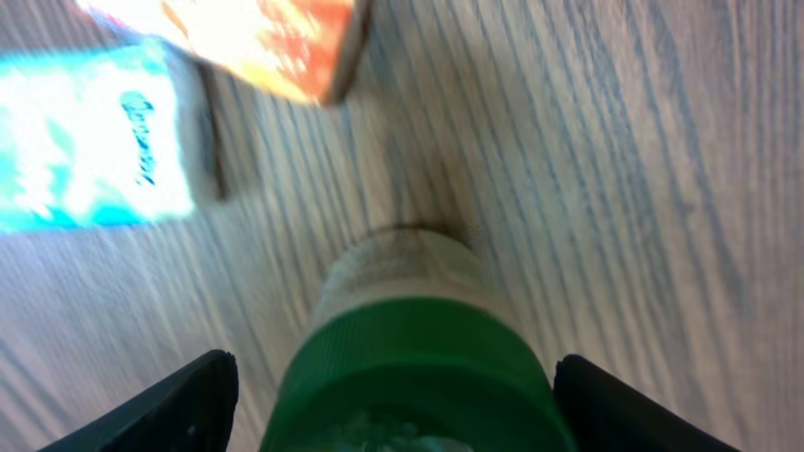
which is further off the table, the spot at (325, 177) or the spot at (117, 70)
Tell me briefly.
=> The one that's higher is the spot at (117, 70).
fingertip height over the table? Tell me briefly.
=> The fingertips are 6.4 cm off the table.
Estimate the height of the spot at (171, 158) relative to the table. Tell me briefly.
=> The spot at (171, 158) is 2.5 cm above the table.
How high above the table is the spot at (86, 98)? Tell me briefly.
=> Measured up from the table, the spot at (86, 98) is at 2.8 cm.
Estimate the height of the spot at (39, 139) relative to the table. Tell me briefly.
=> Measured up from the table, the spot at (39, 139) is at 2.8 cm.
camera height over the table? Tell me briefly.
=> The lens's height over the table is 14.7 cm.
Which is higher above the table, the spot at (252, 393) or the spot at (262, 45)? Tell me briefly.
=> The one that's higher is the spot at (262, 45).
